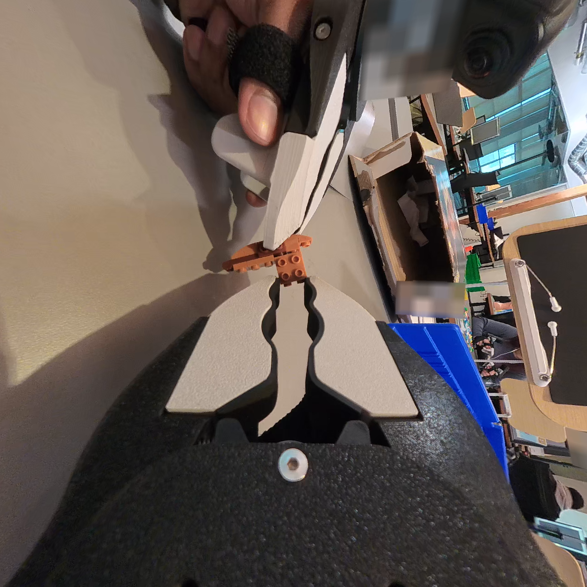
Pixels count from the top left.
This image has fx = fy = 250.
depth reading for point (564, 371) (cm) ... 39.0
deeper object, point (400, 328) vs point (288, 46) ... point (400, 328)
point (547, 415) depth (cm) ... 39.2
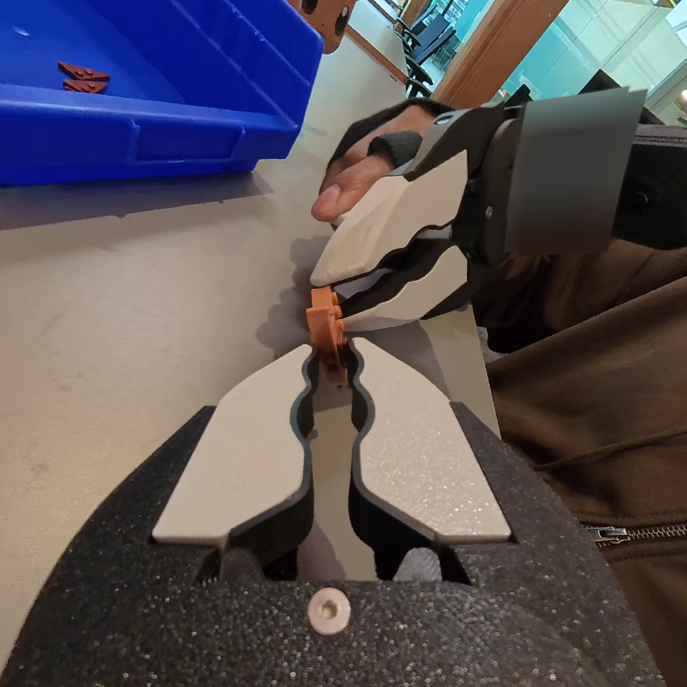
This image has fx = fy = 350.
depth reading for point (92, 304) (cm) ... 16.1
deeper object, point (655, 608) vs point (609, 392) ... point (609, 392)
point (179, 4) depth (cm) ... 28.8
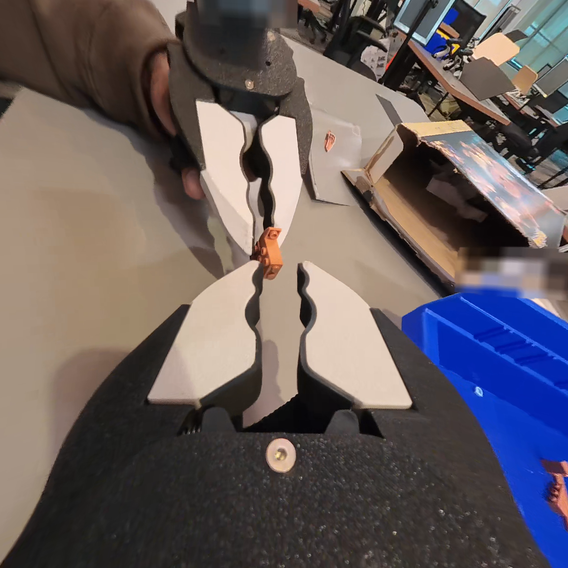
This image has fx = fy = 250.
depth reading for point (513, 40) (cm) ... 353.6
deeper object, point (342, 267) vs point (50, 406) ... point (342, 267)
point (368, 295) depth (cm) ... 27.2
